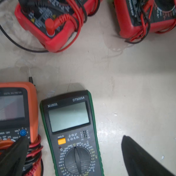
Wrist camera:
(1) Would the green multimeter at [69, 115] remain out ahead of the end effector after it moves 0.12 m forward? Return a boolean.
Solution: False
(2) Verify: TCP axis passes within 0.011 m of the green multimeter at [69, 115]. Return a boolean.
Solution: False
